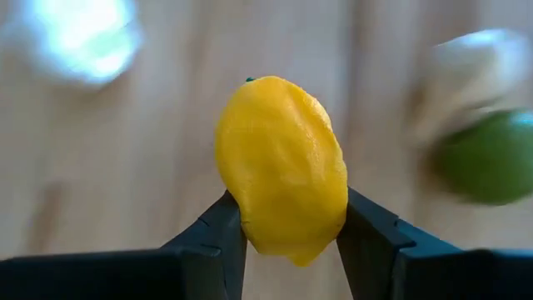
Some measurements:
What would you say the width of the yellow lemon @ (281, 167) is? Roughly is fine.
Somewhere near 4cm.

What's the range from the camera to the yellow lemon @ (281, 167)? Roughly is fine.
It's 8cm away.

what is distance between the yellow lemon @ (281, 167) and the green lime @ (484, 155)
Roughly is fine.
Approximately 11cm.

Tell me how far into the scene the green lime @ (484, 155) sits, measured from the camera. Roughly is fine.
About 13cm from the camera.

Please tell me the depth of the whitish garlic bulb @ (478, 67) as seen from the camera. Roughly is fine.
That's 13cm.

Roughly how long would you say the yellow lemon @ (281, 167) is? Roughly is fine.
Approximately 6cm.

